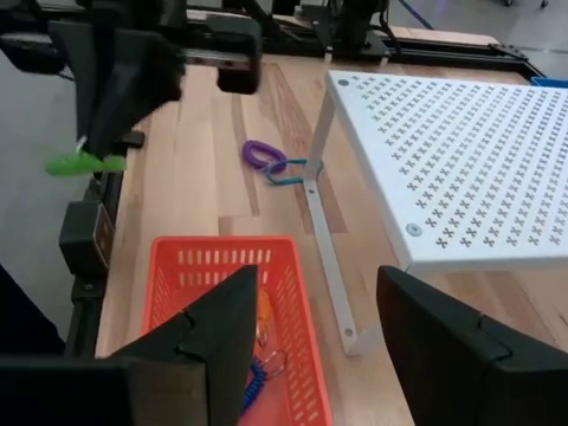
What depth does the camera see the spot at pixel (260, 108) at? It's roughly 55 centimeters from the lens.
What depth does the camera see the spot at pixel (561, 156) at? It's roughly 31 centimeters from the lens.
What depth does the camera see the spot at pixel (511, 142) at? It's roughly 32 centimeters from the lens.
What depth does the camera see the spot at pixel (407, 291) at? It's roughly 9 centimeters from the lens.
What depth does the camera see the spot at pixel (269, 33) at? It's roughly 65 centimeters from the lens.
